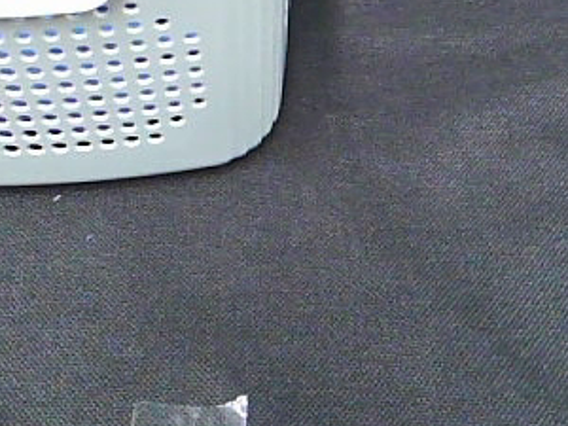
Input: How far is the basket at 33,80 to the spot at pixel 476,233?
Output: I'd say 19.9 centimeters.
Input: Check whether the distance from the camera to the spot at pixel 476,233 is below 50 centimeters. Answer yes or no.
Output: Yes.
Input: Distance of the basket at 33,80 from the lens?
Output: 35.7 centimeters, roughly.
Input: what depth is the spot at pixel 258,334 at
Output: The depth is 39.1 centimeters.
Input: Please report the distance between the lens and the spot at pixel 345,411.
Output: It's about 37.3 centimeters away.
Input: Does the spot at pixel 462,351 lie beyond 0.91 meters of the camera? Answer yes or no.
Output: No.
